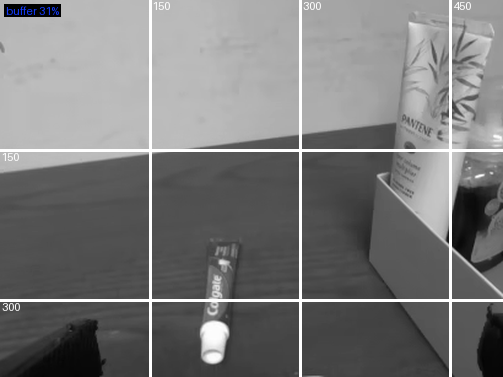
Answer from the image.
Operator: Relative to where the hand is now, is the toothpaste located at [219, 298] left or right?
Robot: left
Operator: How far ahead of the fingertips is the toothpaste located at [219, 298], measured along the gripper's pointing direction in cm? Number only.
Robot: 17.3
